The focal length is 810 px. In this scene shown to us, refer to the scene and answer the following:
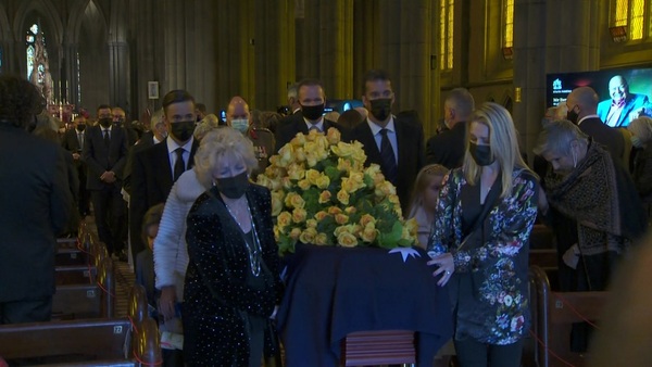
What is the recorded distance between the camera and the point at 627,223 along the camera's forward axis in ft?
16.1

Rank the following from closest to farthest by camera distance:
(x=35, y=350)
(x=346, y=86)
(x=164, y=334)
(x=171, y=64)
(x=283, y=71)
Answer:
(x=35, y=350) → (x=164, y=334) → (x=346, y=86) → (x=283, y=71) → (x=171, y=64)

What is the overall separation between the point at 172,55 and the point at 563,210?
2760cm

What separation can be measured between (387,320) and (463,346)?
0.43 m

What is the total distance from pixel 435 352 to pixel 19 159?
2327 mm

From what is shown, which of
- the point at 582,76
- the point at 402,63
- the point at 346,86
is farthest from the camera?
the point at 346,86

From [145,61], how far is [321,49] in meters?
16.2

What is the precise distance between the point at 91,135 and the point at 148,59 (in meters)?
24.8

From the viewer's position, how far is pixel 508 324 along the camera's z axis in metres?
3.52

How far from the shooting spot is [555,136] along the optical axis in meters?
4.86

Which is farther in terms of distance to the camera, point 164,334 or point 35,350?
point 164,334

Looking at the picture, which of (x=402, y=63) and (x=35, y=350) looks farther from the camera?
(x=402, y=63)

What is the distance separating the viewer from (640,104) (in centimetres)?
1021

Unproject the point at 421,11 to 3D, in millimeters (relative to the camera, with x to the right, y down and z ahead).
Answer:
(1929, -3495, 16484)

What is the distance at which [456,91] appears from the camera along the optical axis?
5977mm

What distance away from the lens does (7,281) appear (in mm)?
4156

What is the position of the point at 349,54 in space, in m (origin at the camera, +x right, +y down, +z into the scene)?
(0.63, -3.45, 21.78)

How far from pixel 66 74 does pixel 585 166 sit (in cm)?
4436

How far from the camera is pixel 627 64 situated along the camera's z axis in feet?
58.9

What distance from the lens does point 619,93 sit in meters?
10.5

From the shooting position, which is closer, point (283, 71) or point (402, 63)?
point (402, 63)

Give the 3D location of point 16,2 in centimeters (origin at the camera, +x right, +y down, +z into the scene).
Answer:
(-1702, -996, 4472)

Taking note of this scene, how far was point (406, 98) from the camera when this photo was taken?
1670cm
